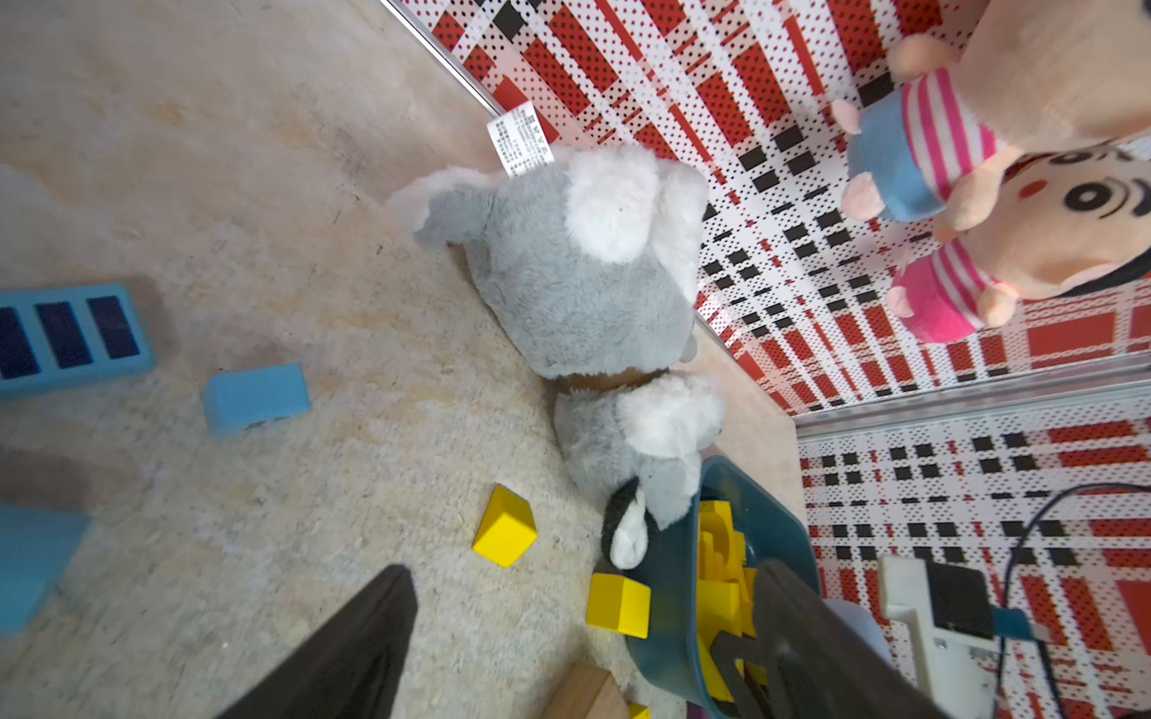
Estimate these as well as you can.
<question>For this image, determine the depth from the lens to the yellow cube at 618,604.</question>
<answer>Around 262 mm.</answer>
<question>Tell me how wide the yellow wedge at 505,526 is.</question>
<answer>About 33 mm.</answer>
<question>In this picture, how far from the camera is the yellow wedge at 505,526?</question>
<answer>Roughly 230 mm.</answer>
